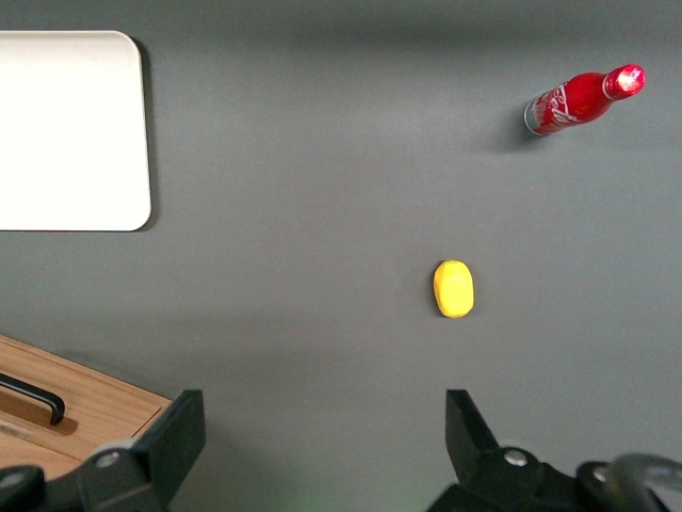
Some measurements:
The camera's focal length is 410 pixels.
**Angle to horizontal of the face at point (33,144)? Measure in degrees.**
1

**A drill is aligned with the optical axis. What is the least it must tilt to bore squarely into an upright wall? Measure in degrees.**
81

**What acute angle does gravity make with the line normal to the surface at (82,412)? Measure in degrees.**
85

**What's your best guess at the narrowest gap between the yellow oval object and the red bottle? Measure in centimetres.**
19.0

